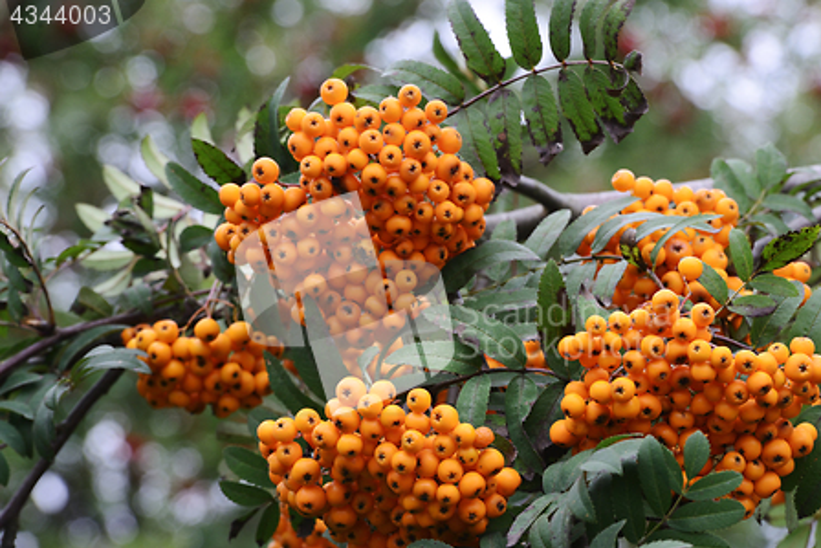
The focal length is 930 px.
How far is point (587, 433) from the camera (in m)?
0.309
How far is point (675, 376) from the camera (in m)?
0.299
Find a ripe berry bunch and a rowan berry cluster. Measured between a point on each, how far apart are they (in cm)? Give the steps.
Ripe berry bunch: pixel (374, 171), depth: about 31.5 cm
Rowan berry cluster: pixel (693, 393), depth: about 30.6 cm
Difference in the image plane: about 12.9 cm
Depth difference = 31.5 - 30.6 = 0.9 cm
Distance = sqrt(difference in the image plane^2 + depth difference^2) = sqrt(12.9^2 + 0.9^2) = 12.9 cm
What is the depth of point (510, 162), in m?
0.362
